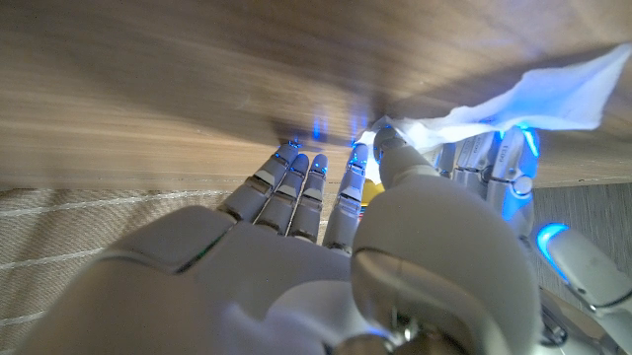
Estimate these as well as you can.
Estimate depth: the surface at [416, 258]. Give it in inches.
Approximately 2.0 inches

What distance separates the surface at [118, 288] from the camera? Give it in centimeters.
Approximately 4.9 centimeters

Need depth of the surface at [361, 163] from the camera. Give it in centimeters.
Approximately 13.1 centimeters

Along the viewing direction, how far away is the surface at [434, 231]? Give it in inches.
Approximately 2.1 inches

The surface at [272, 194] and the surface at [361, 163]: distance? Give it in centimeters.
Approximately 5.6 centimeters

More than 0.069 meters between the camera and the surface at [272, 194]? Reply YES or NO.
YES

